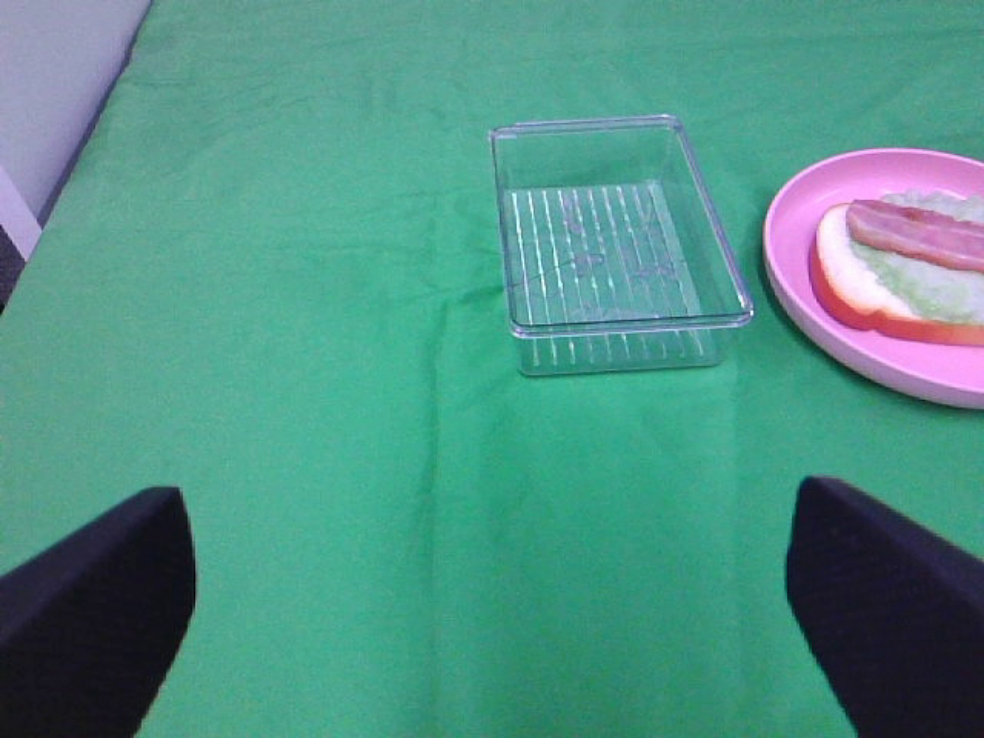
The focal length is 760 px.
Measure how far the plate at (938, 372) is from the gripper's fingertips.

Roughly 40.9 cm.

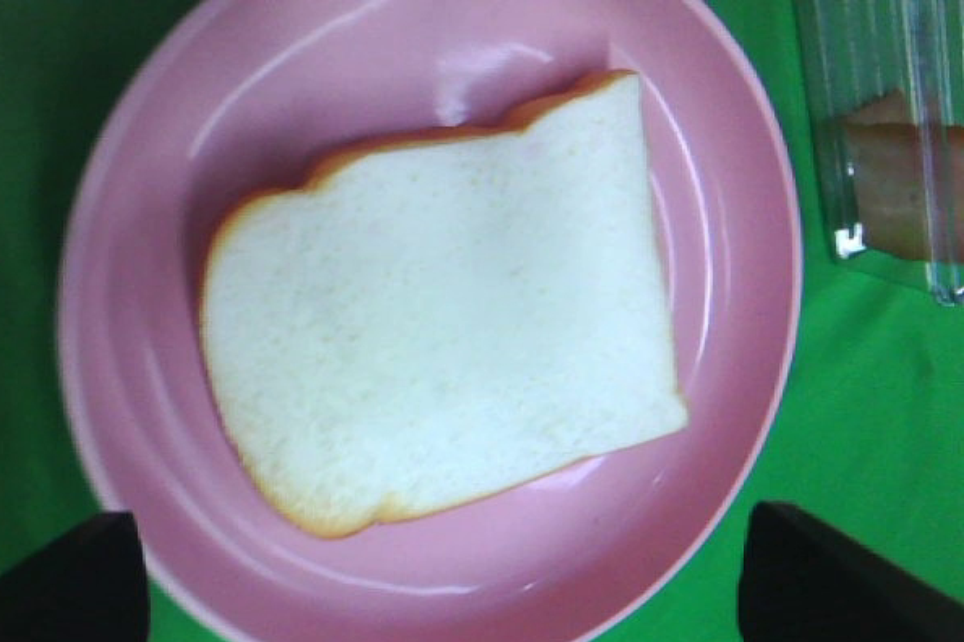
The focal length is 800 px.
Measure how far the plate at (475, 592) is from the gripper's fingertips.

Roughly 13.7 cm.

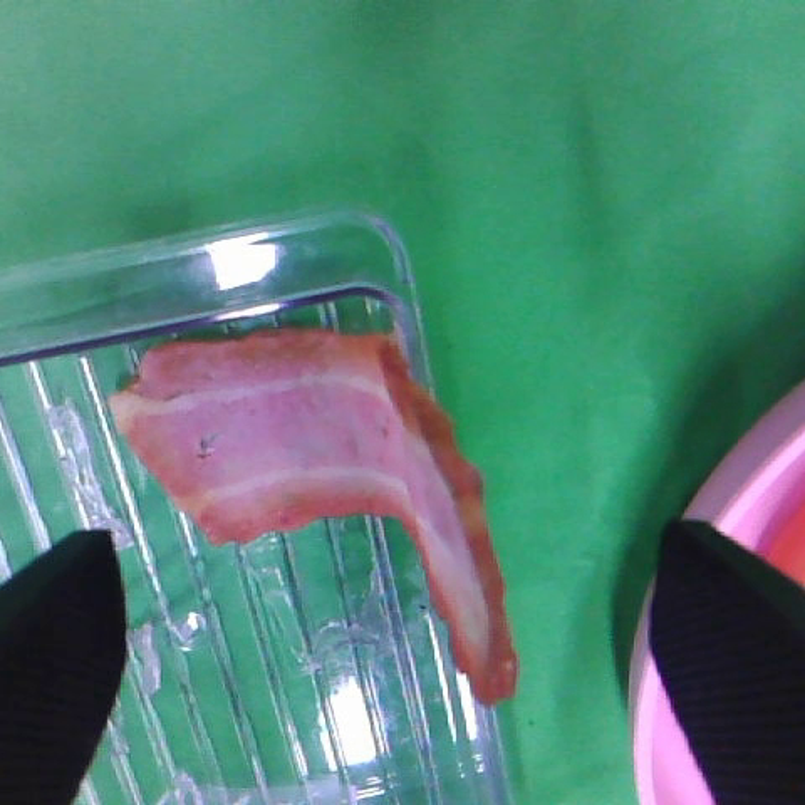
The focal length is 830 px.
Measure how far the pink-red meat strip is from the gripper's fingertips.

Roughly 7.4 cm.

